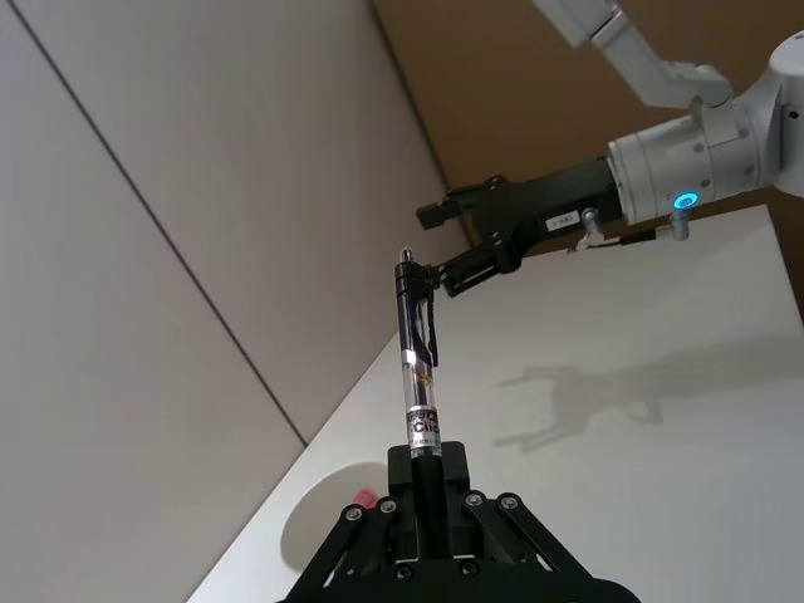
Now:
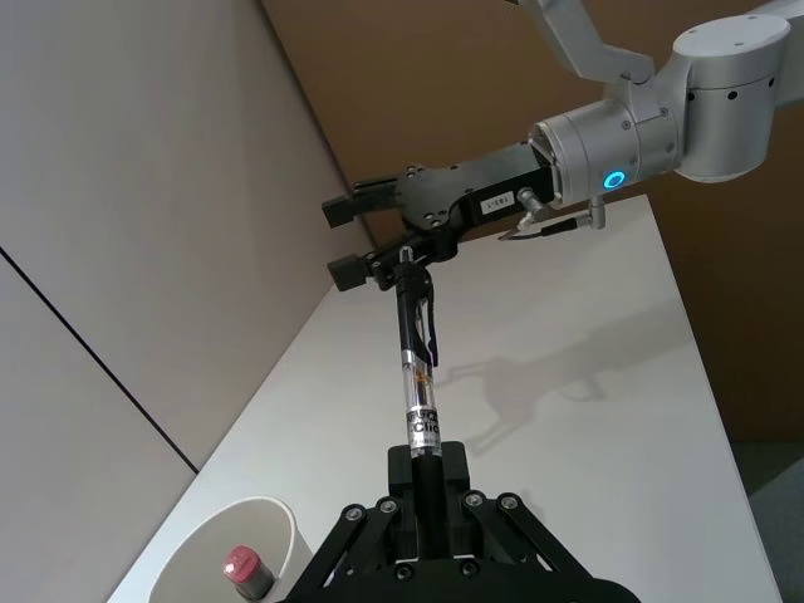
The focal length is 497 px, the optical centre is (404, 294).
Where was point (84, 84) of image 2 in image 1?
[233, 100]
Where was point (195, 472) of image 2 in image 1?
[304, 446]
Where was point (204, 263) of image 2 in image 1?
[319, 258]
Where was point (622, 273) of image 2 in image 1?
[732, 285]
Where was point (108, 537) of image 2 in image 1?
[233, 490]
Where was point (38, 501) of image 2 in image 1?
[184, 451]
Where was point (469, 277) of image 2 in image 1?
[567, 282]
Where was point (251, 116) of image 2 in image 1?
[366, 124]
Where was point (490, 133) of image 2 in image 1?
[596, 141]
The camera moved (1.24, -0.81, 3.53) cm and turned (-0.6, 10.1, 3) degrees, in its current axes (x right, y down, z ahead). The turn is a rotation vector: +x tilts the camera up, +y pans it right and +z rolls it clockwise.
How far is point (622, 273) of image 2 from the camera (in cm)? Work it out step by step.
Same point in image 1: (732, 285)
Lens distortion: small
Corrected for the turn = (732, 285) rotated by (0.6, -10.1, -3) degrees = (617, 267)
Parallax in y = 267 - 273 = -6 px, too small to triangulate
Depth by eye ~ 57.1 cm
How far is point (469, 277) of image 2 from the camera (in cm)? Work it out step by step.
Same point in image 1: (567, 282)
Lens distortion: small
Corrected for the turn = (567, 282) rotated by (0.6, -10.1, -3) degrees = (474, 271)
Parallax in y = 271 - 277 = -6 px, too small to triangulate
Depth by eye ~ 70.4 cm
